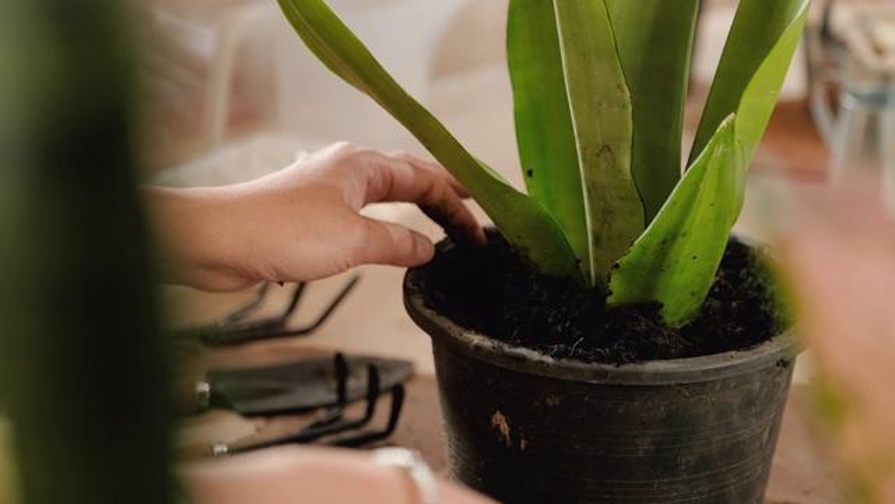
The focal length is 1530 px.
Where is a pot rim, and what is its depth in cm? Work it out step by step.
Position in the image: (593, 371)
Edges: (411, 318), (792, 363)
Apparent size = √((792 - 411)² + (363 - 318)²) = 384 px
Real size ≈ 19.8 cm
Distance from the camera = focal length × real size / apparent size = 1530 × 19.8 / 384 = 78.9 cm
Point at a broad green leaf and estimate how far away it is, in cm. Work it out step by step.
Position in the image: (685, 234)
Edges: (649, 301), (733, 116)
Apparent size = √((733 - 649)² + (301 - 116)²) = 203 px
Real size ≈ 10.7 cm
Distance from the camera = focal length × real size / apparent size = 1530 × 10.7 / 203 = 80.6 cm
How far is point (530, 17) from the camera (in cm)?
86.8
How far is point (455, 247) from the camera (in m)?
0.946
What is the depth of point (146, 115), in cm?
39.0
